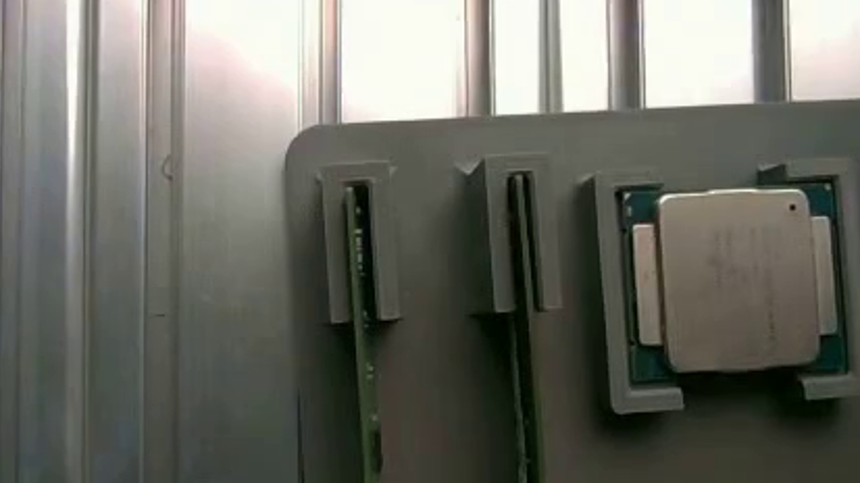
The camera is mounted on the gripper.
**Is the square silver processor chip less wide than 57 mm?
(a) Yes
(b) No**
a

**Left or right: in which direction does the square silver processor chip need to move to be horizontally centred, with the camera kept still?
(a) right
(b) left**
b

